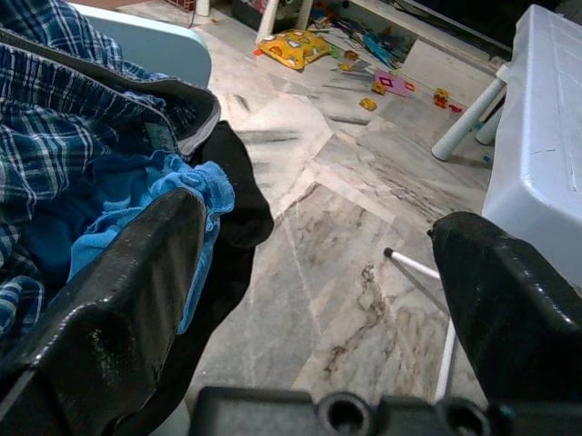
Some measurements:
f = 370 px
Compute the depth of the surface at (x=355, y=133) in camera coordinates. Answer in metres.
1.51 metres
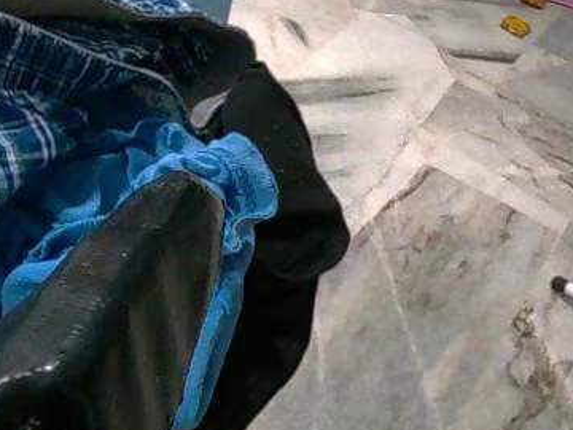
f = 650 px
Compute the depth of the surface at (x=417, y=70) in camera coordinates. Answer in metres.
1.43 metres
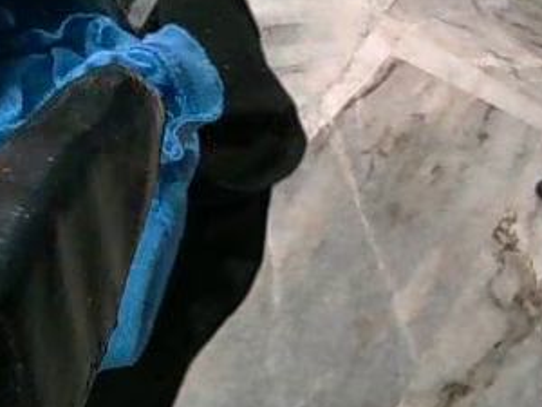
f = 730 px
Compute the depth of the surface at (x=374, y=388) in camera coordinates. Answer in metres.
0.89 metres
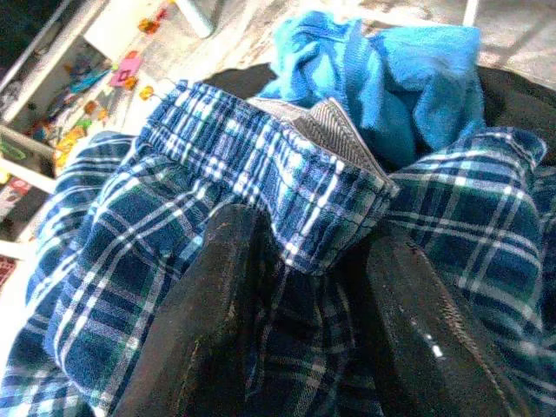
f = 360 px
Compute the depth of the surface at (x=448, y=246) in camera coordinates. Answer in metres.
0.10 metres
